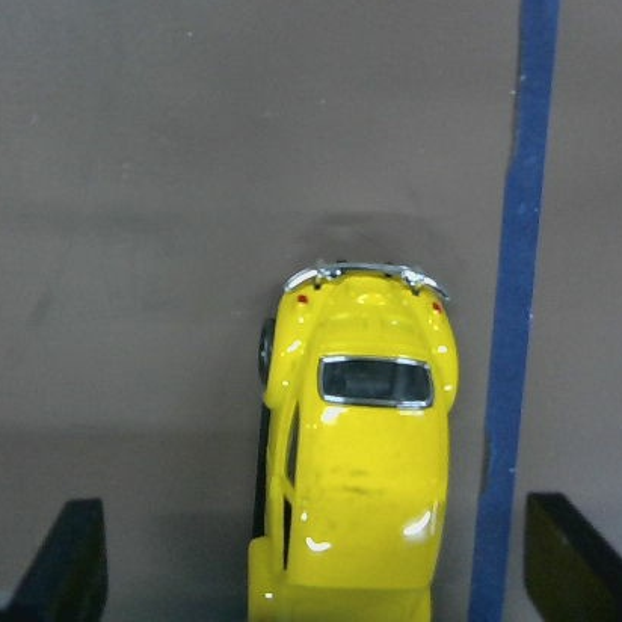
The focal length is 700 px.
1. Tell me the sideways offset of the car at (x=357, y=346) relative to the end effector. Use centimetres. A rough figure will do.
Maybe 1 cm to the right.
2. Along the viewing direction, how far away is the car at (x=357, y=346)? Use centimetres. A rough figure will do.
The car at (x=357, y=346) sits about 16 cm away.
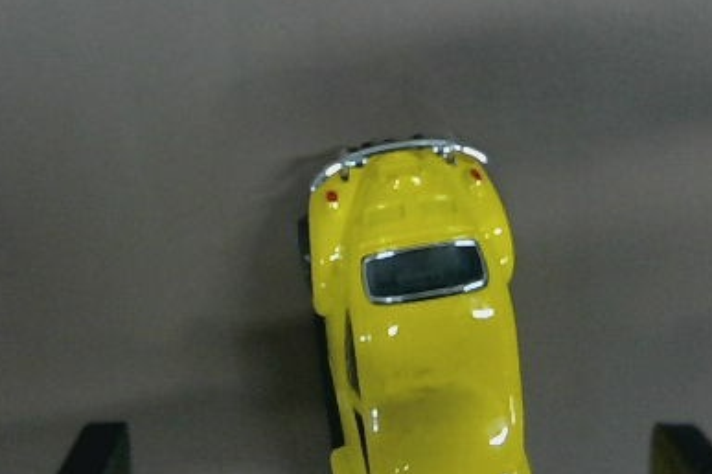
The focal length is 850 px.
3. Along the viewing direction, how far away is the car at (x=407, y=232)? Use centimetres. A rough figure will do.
The car at (x=407, y=232) sits about 18 cm away.
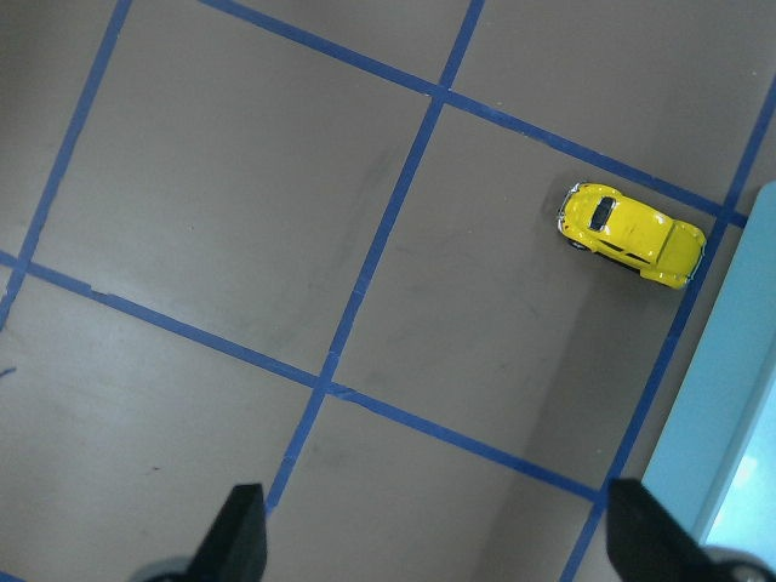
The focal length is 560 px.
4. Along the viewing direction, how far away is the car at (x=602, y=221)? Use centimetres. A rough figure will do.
The car at (x=602, y=221) sits about 40 cm away.
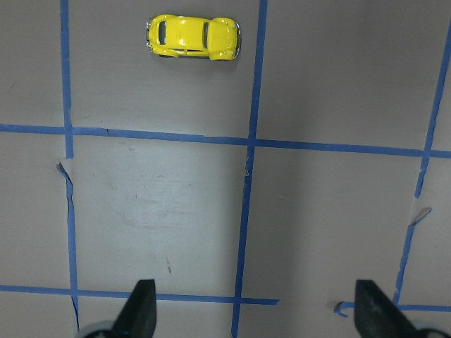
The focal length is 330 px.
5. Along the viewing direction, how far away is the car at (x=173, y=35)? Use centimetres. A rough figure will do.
The car at (x=173, y=35) sits about 38 cm away.
